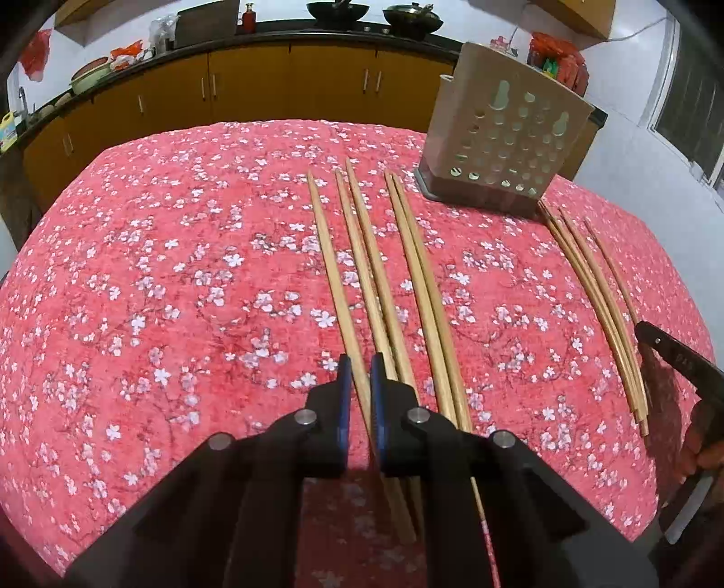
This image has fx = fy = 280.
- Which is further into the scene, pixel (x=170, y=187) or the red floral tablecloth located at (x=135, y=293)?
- pixel (x=170, y=187)
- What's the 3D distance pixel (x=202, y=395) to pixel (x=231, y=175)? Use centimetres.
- around 19.9 centimeters
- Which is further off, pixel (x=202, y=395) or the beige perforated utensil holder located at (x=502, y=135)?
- the beige perforated utensil holder located at (x=502, y=135)
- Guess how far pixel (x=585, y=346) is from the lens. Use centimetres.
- around 15.9 centimeters
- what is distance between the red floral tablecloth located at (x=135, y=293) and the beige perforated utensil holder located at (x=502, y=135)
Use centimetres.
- around 29.3 centimeters
